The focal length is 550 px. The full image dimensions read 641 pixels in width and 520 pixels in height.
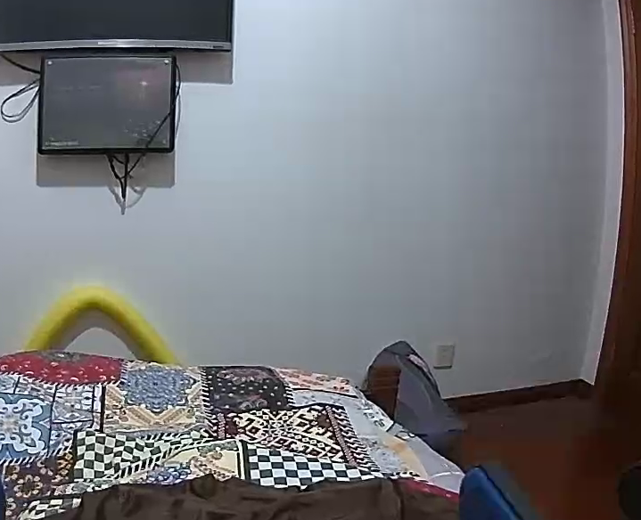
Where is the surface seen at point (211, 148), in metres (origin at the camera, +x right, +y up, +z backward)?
(-0.326, 0.348, -1.643)

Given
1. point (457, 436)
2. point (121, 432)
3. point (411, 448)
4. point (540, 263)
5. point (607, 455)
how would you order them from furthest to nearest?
point (540, 263)
point (607, 455)
point (457, 436)
point (411, 448)
point (121, 432)

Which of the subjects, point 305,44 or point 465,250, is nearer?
point 305,44

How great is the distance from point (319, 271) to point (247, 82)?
66.2 cm

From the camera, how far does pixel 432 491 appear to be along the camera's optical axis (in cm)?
57.8

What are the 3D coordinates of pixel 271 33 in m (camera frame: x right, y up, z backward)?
(-0.135, 0.728, -1.649)

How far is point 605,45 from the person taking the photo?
2.193 m

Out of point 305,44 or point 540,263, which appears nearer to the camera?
point 305,44

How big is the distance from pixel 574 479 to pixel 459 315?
77.3cm

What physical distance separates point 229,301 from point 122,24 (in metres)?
0.929

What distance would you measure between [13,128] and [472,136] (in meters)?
1.573

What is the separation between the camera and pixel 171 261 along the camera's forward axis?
5.423ft

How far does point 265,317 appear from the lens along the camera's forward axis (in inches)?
70.75

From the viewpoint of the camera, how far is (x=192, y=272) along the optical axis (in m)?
1.683

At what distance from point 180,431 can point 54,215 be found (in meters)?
1.003

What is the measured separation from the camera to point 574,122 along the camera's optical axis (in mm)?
2169

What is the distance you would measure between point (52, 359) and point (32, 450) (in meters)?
0.259

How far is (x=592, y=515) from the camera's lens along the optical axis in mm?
1479

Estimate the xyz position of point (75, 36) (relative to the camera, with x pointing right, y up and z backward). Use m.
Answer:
(-0.672, 0.661, -1.369)

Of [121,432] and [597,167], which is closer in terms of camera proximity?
[121,432]

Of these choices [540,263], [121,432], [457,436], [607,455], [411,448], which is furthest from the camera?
[540,263]

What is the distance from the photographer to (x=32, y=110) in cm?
142.4

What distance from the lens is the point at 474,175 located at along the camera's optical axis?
2011mm
